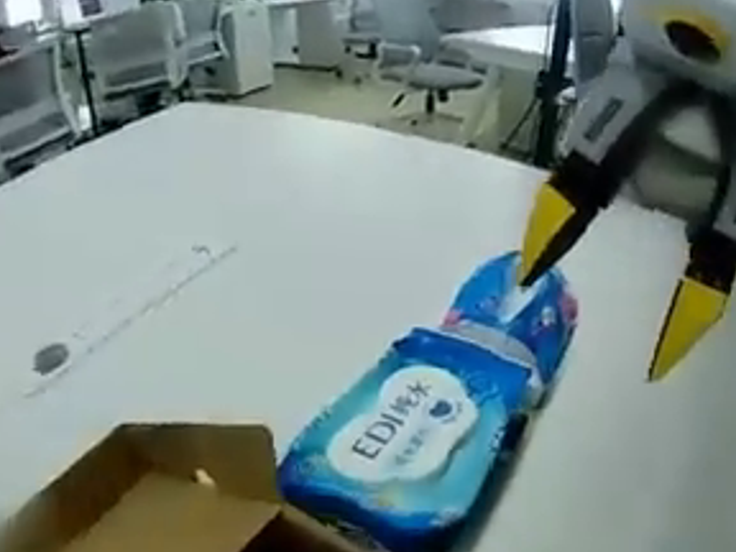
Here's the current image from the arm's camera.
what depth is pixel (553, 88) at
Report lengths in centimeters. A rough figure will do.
93
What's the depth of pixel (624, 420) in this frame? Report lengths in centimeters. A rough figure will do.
39
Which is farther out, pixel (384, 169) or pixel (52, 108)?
pixel (52, 108)
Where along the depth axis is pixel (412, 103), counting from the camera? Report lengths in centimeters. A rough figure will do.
360
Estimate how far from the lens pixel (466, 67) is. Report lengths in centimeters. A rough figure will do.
287
